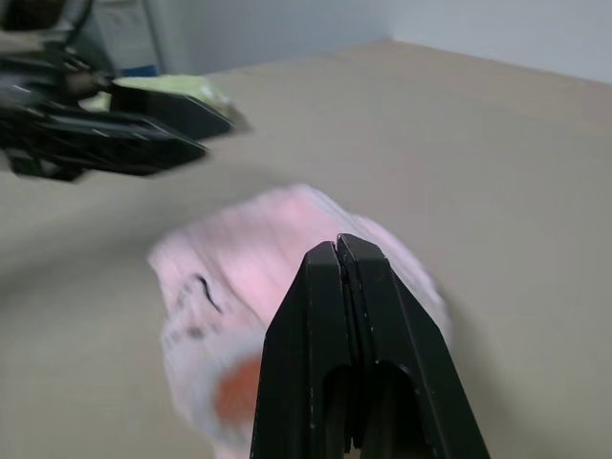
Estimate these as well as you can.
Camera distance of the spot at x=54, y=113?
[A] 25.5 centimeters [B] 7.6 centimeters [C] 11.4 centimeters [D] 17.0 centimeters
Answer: D
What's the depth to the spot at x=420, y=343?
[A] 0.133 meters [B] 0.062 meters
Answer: B
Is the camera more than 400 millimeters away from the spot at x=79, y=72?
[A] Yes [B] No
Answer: B
